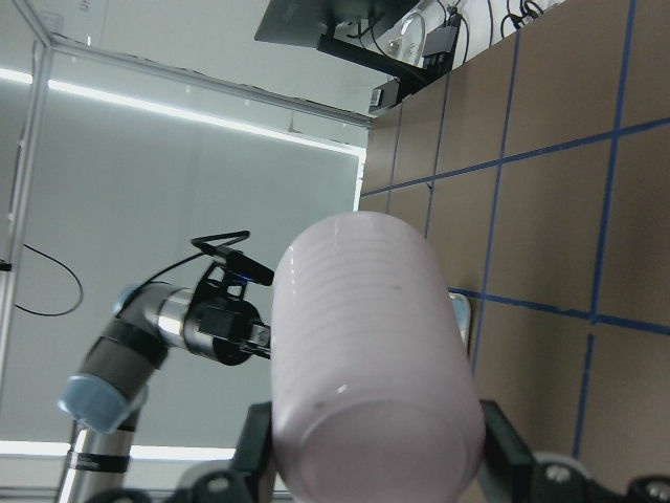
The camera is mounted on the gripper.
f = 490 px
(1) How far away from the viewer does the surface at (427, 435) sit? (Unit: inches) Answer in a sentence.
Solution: Along the camera's viewing axis, the surface at (427, 435) is 5.2 inches out.
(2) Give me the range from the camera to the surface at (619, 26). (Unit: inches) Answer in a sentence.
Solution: The surface at (619, 26) sits 25.4 inches from the camera.
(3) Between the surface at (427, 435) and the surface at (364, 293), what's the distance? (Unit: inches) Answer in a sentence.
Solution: The direct distance between the surface at (427, 435) and the surface at (364, 293) works out to 1.8 inches.
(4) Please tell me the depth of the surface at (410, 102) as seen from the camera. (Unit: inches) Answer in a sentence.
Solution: The estimated depth of the surface at (410, 102) from the camera is 49.8 inches.
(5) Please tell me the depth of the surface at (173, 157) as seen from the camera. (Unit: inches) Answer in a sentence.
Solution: The range from the camera to the surface at (173, 157) is 66.8 inches.
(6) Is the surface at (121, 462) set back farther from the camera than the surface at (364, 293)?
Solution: Yes.
